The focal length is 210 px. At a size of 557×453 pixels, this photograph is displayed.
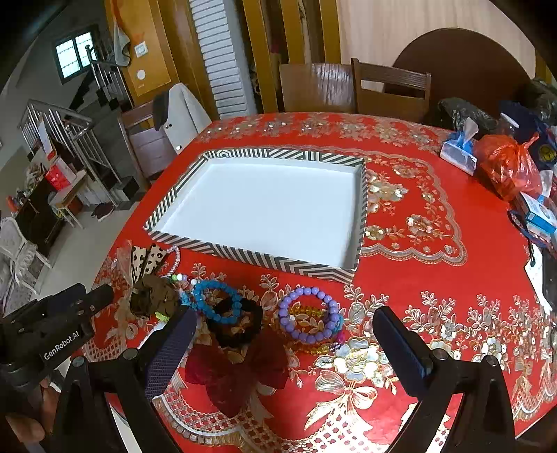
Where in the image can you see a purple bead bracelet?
(312,315)

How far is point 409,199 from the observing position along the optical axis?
0.318 meters

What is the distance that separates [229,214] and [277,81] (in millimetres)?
973

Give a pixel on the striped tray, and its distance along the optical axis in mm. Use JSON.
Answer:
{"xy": [265, 260], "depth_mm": 253}

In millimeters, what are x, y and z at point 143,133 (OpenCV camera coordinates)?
(-674, -559, 786)

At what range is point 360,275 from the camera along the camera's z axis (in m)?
0.253

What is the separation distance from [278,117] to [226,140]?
0.192 metres

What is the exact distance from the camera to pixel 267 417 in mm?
169

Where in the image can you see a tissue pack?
[460,150]

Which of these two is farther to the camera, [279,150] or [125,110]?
[125,110]

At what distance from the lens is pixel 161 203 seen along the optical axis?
0.332 metres

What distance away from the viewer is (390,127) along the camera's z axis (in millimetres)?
490

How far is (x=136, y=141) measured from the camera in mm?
810

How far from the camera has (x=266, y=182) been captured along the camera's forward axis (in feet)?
1.223

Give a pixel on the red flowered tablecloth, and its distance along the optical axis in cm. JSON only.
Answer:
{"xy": [435, 223], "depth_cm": 28.3}

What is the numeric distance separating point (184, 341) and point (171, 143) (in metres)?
1.040

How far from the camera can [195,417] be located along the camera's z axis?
170 mm

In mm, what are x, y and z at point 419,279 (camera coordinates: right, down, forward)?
(181, 42, 236)

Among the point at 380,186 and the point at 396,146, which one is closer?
the point at 380,186

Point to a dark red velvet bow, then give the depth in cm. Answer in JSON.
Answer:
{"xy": [230, 376], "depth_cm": 19.0}

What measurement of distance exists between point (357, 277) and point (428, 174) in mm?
304

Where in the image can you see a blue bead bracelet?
[218,301]

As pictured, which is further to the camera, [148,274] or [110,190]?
[110,190]
